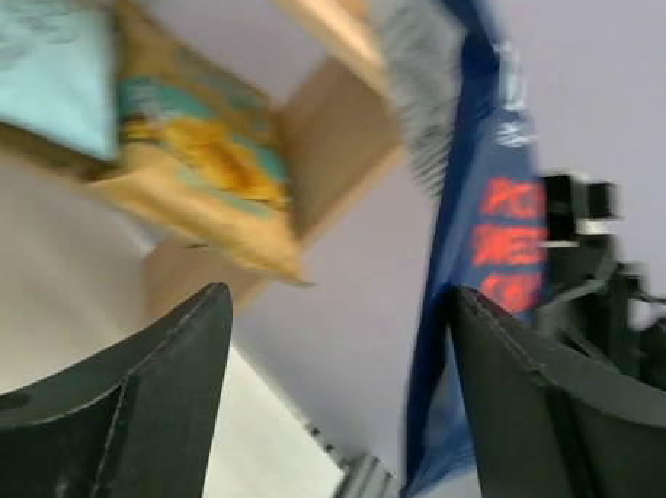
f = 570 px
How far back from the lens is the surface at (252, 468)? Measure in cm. 67.5cm, roughly.
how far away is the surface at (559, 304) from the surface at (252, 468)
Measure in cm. 53.5cm
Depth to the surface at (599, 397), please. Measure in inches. Looks like 3.0in.
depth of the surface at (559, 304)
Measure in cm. It's 23.2cm away.
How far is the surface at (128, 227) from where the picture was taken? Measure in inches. That's 31.9in.
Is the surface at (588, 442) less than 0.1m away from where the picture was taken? Yep
